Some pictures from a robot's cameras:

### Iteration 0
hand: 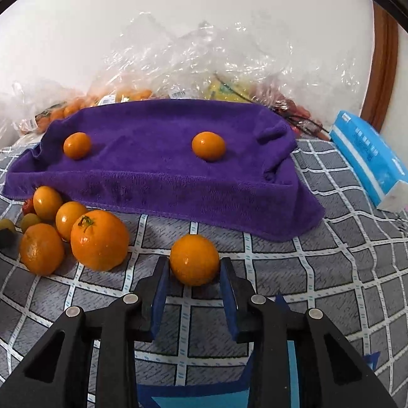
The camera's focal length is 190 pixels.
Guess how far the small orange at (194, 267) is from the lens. About 10.5 cm

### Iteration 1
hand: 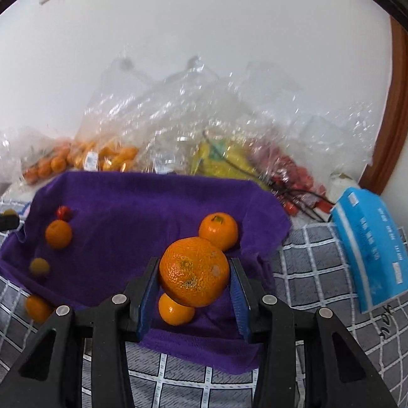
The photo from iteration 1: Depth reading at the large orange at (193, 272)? About 9.8 cm
